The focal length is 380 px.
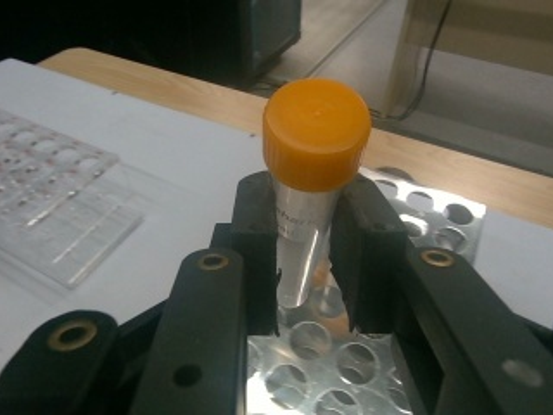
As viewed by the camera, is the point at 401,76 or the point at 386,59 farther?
the point at 386,59

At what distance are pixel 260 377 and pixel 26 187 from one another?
0.677 feet

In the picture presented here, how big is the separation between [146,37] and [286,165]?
1.547m

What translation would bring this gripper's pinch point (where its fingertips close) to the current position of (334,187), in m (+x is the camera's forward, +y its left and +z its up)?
(-0.041, -0.002, 0.010)

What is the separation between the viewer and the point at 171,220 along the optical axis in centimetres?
32.7

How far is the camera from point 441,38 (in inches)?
52.55

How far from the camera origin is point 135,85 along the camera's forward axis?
20.59 inches

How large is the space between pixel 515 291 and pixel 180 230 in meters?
0.268

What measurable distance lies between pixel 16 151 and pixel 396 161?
354 mm

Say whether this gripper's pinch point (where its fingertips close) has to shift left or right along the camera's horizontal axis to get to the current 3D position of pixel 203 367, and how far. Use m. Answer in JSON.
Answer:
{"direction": "left", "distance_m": 0.018}

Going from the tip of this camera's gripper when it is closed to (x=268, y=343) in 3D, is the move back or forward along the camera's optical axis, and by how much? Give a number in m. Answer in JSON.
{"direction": "forward", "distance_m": 0.064}

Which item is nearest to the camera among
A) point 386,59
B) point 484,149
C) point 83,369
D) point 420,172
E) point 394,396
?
point 83,369

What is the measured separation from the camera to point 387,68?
1994 millimetres

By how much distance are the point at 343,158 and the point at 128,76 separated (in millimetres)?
557

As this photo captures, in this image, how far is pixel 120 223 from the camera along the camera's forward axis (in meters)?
0.318

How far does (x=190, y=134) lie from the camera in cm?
41.2

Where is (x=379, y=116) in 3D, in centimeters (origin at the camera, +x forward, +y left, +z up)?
(167.0, -45.7, 40.4)

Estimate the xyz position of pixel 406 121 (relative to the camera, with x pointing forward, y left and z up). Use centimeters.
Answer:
(165.0, -57.4, 37.7)

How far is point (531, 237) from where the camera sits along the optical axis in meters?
0.317

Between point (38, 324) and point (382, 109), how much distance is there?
1.612 meters

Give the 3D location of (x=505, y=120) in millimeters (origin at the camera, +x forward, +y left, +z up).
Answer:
(1667, -1022, 390)

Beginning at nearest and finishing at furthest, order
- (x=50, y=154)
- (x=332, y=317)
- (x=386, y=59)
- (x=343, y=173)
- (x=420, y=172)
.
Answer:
(x=343, y=173) → (x=332, y=317) → (x=50, y=154) → (x=420, y=172) → (x=386, y=59)

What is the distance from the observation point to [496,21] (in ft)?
3.978

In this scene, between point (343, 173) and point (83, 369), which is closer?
point (83, 369)

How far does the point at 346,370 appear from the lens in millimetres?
168

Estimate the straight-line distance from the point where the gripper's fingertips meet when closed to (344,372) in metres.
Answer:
0.089
